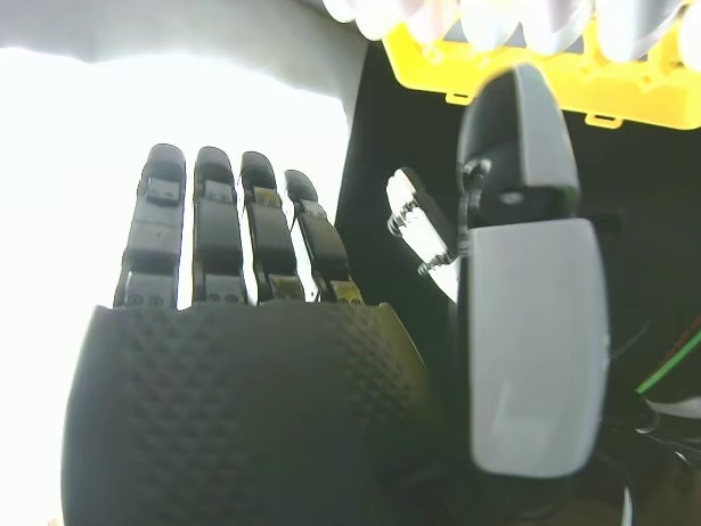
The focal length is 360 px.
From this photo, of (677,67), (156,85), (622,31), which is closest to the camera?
(622,31)

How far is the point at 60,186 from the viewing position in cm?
30.0

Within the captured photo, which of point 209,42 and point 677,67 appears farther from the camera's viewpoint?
point 209,42

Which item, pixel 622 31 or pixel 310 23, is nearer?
pixel 622 31

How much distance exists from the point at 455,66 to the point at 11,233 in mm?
418

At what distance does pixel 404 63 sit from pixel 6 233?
0.385 metres

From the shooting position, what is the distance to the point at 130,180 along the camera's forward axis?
13.54 inches

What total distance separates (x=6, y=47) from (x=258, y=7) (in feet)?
0.834

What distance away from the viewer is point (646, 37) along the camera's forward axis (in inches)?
6.82

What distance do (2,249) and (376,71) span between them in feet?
1.780

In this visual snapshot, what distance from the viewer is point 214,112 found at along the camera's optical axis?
0.397m

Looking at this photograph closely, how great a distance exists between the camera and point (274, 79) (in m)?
0.451

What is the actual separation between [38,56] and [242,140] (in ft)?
0.656

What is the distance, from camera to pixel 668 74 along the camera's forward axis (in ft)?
0.786

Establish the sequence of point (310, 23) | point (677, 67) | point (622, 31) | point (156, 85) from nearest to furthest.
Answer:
1. point (622, 31)
2. point (677, 67)
3. point (156, 85)
4. point (310, 23)

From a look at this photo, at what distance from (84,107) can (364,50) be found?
0.420 m

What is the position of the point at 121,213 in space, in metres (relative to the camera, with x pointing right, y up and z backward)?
(-0.221, 0.048, -0.343)

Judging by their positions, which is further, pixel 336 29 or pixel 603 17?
pixel 336 29

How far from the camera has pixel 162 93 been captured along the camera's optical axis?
1.148ft

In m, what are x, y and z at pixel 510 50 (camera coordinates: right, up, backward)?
(0.142, 0.189, -0.317)

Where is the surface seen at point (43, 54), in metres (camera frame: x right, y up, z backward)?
(-0.239, 0.163, -0.270)

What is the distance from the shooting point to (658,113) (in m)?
0.268

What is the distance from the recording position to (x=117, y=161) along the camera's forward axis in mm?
332
